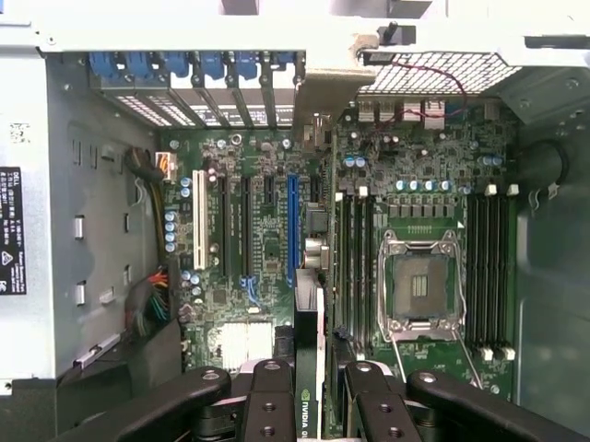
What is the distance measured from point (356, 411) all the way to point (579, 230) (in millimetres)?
264

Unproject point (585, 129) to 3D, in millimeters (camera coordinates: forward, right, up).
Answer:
(254, 206, 68)

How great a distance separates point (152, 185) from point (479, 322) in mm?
315

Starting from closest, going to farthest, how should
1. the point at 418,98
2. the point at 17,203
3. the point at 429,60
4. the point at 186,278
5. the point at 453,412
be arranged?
the point at 453,412 < the point at 17,203 < the point at 429,60 < the point at 418,98 < the point at 186,278

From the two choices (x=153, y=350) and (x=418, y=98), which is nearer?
(x=153, y=350)

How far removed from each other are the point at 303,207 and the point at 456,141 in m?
0.15

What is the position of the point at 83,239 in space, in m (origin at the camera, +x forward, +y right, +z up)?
(0.210, -0.123, -0.009)

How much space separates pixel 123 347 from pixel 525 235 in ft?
1.11

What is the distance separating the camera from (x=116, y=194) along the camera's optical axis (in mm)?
252

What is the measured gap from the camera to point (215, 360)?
1.077 feet

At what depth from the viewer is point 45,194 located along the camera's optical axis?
7.06 inches

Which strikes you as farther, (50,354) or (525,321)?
(525,321)

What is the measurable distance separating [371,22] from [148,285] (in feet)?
0.76

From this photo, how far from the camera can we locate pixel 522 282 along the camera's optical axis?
1.071 ft

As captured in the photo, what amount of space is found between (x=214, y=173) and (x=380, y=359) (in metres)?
0.23

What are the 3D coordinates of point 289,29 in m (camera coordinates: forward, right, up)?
(0.174, -0.003, 0.095)

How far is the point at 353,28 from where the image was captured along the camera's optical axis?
0.17 metres

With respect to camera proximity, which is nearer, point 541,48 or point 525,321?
point 541,48

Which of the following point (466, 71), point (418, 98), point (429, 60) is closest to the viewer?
point (429, 60)

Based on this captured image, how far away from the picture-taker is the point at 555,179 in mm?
284

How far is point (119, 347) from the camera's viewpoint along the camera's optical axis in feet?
0.77

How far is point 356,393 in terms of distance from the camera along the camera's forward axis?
92 mm

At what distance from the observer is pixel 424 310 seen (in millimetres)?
330
